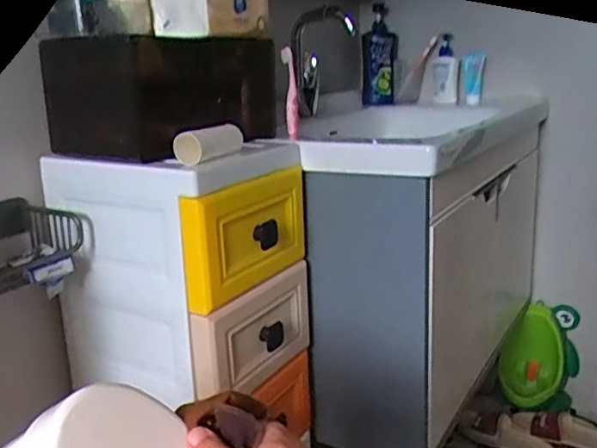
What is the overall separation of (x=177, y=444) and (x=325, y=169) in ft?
1.71

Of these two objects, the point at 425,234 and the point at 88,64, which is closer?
the point at 88,64

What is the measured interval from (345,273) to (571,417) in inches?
37.19

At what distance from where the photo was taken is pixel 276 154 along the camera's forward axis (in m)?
0.86

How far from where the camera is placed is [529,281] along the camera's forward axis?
4.507ft

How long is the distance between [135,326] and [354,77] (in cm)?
87.9

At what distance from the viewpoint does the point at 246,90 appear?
36.46 inches

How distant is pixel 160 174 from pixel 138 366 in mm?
292

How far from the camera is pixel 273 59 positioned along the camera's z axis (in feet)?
2.91

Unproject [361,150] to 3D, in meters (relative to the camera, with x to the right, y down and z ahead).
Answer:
(0.086, -0.101, 0.817)

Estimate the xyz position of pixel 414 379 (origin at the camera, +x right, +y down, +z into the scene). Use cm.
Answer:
(17.8, 23.8, 91.6)

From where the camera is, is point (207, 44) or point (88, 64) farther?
point (207, 44)

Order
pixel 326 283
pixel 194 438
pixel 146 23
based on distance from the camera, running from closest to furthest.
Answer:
pixel 194 438
pixel 146 23
pixel 326 283

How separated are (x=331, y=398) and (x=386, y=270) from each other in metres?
0.25

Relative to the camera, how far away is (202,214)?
2.301 feet

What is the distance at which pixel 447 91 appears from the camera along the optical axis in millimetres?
1350

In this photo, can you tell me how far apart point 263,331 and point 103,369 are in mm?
241

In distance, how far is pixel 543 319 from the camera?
1483 millimetres

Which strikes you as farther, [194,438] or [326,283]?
[326,283]

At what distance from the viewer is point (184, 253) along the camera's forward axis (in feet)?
2.38

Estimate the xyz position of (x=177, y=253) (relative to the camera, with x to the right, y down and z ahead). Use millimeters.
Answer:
(-148, 36, 728)

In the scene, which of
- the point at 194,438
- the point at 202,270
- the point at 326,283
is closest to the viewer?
the point at 194,438

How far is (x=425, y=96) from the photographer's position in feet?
4.60
